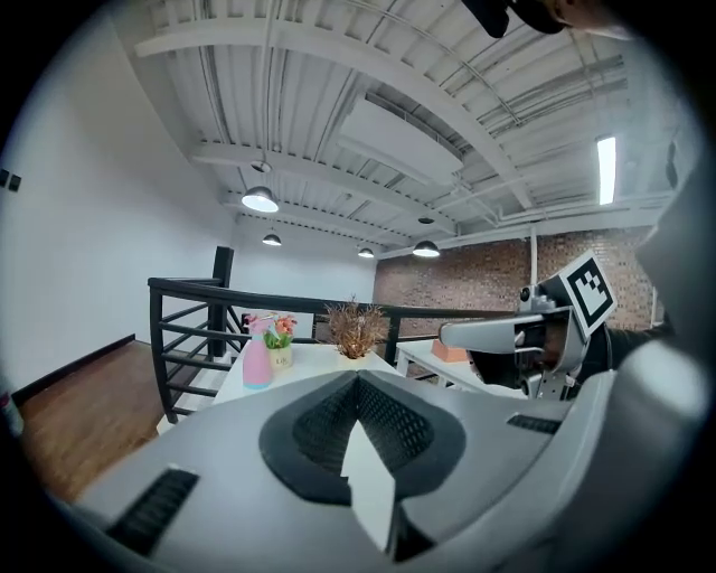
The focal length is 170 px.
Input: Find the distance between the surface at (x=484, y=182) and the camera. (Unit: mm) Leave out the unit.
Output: 2601
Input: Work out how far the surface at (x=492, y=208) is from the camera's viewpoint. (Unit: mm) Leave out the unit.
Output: 3152
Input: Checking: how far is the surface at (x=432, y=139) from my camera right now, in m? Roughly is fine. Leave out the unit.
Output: 1.64
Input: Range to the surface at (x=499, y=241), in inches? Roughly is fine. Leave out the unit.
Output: 141
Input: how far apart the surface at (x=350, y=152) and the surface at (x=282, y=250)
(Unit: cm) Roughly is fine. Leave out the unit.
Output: 500
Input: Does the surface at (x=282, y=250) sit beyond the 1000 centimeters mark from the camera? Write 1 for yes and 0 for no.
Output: 0
